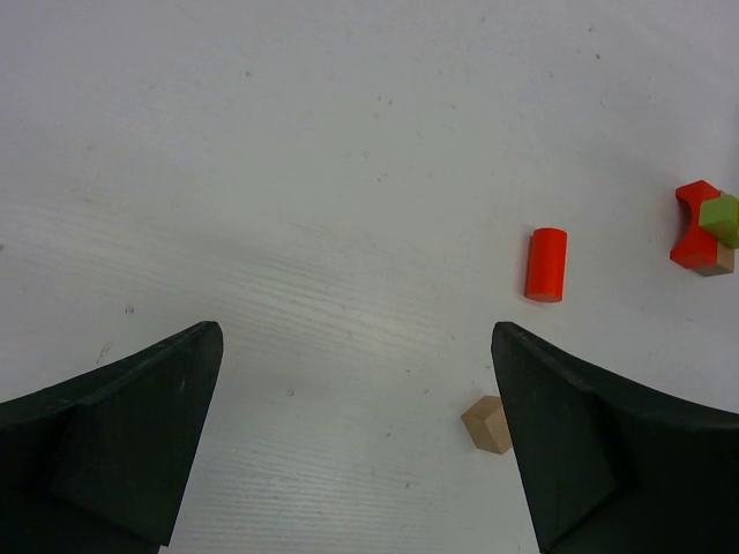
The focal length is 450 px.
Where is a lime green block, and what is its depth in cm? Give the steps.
Location: (719, 212)
Opposite edges: (718, 197), (718, 239)
Size in pixels = 239 - 197 = 42 px
Real size ≈ 3.7 cm
Depth = focal length · real size / size in pixels = 450 · 3.7 / 42 = 39.6 cm
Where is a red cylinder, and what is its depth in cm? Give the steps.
Location: (547, 253)
Opposite edges: (543, 302), (548, 228)
Size in pixels = √((548 - 543)² + (302 - 228)²) = 74 px
Real size ≈ 5.4 cm
Depth = focal length · real size / size in pixels = 450 · 5.4 / 74 = 32.8 cm
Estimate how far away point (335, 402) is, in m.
0.259
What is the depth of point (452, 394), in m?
0.291
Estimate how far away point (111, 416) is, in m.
0.089
